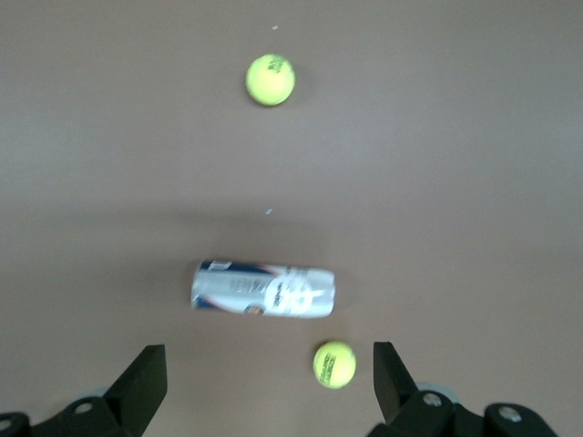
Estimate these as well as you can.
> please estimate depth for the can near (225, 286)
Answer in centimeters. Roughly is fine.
Depth: 52 cm.
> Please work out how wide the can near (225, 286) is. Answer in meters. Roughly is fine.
Best guess: 0.07 m.
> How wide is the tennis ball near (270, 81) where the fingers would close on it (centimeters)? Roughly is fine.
roughly 7 cm
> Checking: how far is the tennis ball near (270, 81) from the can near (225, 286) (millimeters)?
I'd say 302 mm.
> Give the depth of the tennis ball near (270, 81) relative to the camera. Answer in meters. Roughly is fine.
About 0.49 m.
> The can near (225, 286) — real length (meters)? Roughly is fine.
It measures roughly 0.21 m.
